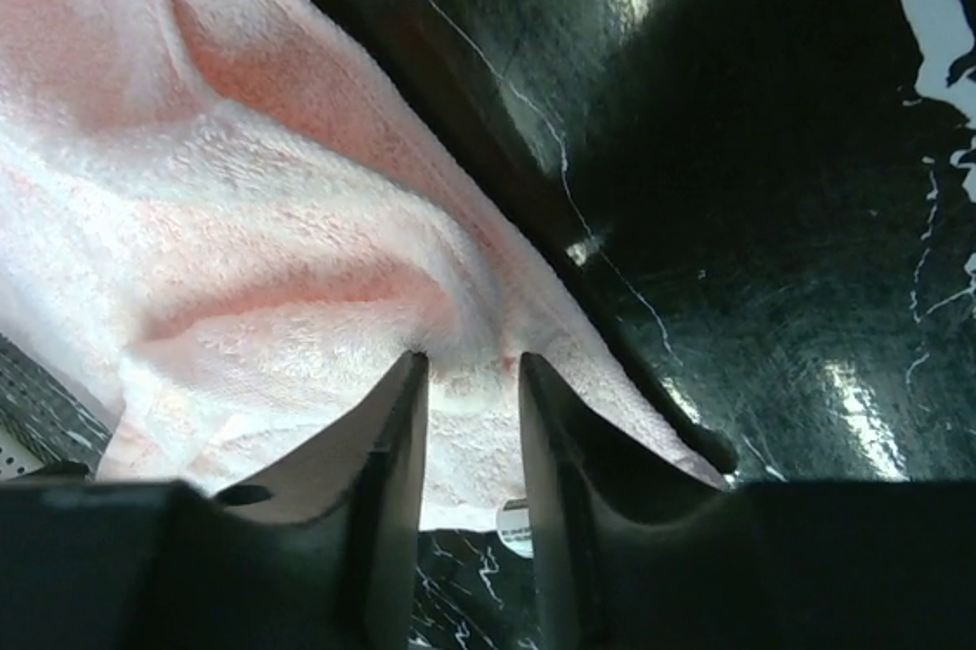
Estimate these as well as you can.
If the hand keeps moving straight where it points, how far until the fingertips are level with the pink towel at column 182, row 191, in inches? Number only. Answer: 1.0
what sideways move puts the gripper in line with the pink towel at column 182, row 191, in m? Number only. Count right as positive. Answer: -0.062
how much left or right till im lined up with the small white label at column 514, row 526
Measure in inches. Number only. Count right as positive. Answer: 0.4
